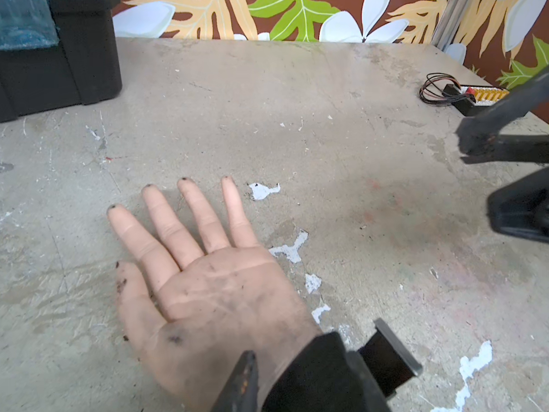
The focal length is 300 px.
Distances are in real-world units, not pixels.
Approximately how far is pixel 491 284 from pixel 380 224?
0.356ft

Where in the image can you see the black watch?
(308, 390)

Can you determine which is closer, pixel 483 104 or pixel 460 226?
pixel 460 226

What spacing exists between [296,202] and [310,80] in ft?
0.82

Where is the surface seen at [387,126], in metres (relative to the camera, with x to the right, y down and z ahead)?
(0.157, -0.102, 0.406)

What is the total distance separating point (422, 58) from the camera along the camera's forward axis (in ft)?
1.97

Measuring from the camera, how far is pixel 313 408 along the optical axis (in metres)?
0.07

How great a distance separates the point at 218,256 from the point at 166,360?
0.208 feet

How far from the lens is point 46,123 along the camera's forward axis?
316mm

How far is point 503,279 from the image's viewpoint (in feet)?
0.87

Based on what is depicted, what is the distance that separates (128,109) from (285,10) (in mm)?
365

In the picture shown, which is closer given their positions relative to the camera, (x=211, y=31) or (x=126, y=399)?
(x=126, y=399)

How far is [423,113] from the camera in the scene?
1.470 ft

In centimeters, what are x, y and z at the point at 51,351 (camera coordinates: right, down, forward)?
(-12.7, 7.8, 19.2)

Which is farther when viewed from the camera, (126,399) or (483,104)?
(483,104)

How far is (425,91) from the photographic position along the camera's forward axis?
19.39 inches

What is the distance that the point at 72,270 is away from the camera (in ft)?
0.74

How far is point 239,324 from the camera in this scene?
0.535ft
